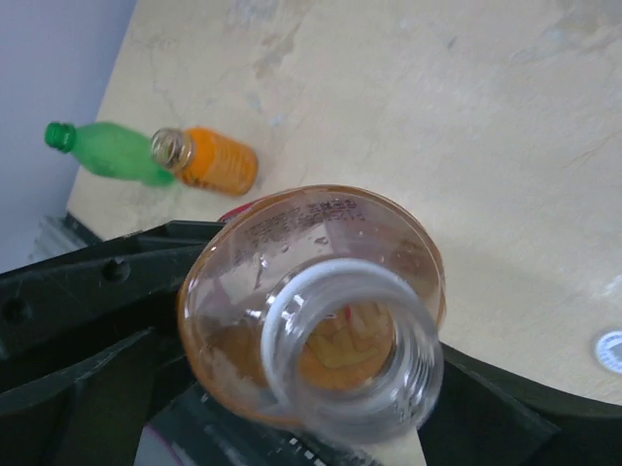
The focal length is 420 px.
| pixel (420, 149) observed depth | 0.392 m |
| viewer distance to pixel (349, 379) | 0.087 m |
| farther from lens, pixel (459, 104) or pixel (277, 58) | Pixel (277, 58) |
| pixel (252, 304) range from camera | 0.093 m |
| Euclidean distance pixel (252, 304) to pixel (459, 104) | 0.345 m |
| depth at pixel (454, 101) | 0.381 m |
